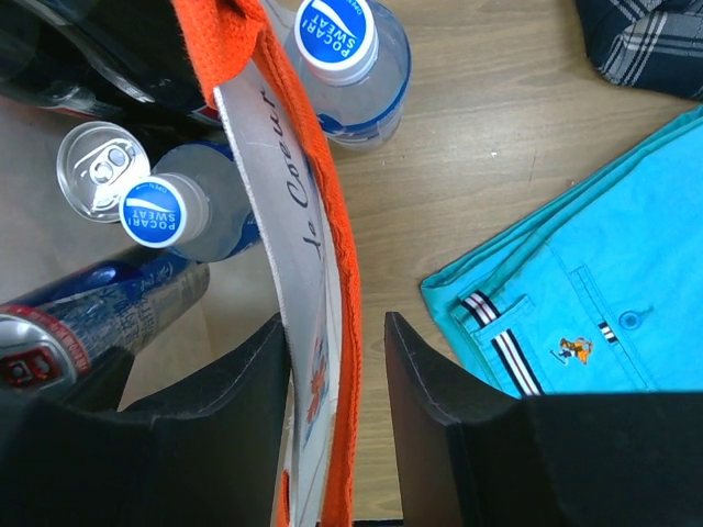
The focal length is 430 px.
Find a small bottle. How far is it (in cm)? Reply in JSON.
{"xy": [191, 208], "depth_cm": 17.7}
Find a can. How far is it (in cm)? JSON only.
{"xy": [121, 301], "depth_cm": 21.2}
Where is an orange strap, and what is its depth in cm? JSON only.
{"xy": [227, 33], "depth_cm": 11.6}
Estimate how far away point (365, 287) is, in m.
0.388
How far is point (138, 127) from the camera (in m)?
0.237
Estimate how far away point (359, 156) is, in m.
0.365
